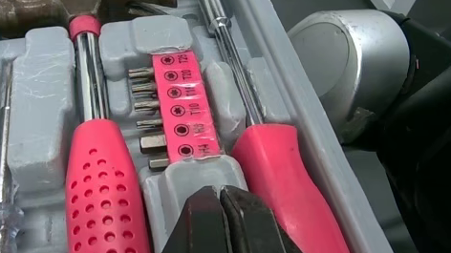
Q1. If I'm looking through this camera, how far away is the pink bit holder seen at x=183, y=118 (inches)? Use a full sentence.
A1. Seen from the camera, the pink bit holder seen at x=183, y=118 lies at a depth of 5 inches.

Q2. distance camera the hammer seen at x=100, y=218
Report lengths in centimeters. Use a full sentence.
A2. The estimated depth of the hammer seen at x=100, y=218 from the camera is 10 centimeters.

